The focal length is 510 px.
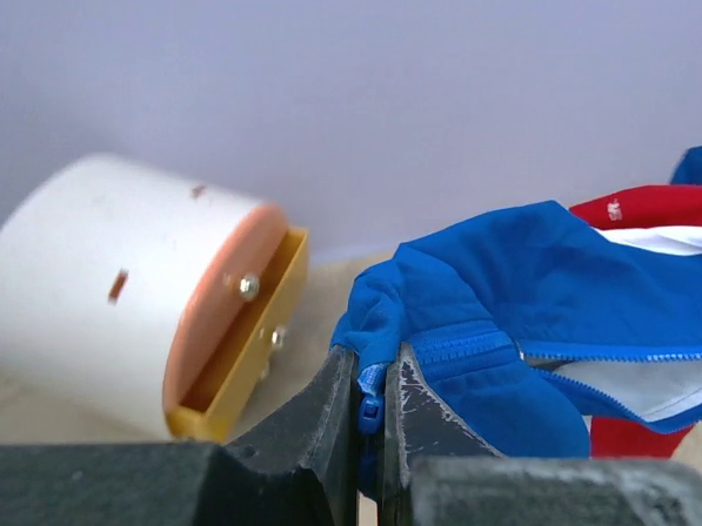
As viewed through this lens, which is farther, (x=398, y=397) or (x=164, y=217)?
(x=164, y=217)

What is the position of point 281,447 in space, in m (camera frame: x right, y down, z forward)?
(-0.010, 0.027, 0.075)

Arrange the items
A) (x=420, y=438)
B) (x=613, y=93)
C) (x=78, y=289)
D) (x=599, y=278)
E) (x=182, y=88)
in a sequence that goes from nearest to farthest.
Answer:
(x=420, y=438), (x=599, y=278), (x=78, y=289), (x=182, y=88), (x=613, y=93)

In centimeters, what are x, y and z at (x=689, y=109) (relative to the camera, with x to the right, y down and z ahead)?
(54.0, -24.5, 75.1)

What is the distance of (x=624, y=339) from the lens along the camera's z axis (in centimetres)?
23.8

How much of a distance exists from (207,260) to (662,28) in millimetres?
635

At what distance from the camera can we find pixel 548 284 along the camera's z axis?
0.823ft

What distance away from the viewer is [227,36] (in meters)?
0.478

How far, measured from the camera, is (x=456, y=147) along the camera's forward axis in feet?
2.187

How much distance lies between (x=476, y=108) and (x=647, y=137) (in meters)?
0.354

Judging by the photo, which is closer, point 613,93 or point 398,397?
point 398,397

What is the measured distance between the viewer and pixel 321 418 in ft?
0.288

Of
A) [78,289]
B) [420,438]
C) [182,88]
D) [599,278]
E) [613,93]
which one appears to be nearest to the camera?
[420,438]

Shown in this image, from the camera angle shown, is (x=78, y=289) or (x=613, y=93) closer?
(x=78, y=289)

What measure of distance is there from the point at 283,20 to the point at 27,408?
1.588 feet

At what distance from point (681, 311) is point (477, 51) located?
416mm

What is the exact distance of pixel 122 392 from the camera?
0.407 metres

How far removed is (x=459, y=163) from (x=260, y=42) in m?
0.317

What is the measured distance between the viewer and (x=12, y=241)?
41.3cm

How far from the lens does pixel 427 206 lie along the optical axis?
736 mm

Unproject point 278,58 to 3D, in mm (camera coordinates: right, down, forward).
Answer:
(-70, -201, 506)

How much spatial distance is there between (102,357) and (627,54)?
27.26 inches

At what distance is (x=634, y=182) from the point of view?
0.857 meters
